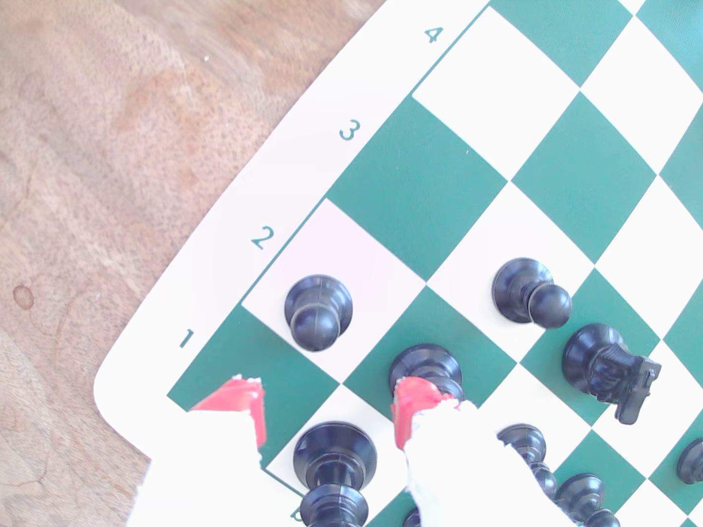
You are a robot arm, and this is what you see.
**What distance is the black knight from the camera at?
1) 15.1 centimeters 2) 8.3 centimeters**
1

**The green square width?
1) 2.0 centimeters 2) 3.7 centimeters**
2

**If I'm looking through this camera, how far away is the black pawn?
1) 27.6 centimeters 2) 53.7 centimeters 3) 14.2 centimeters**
3

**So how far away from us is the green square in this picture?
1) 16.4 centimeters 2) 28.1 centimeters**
1

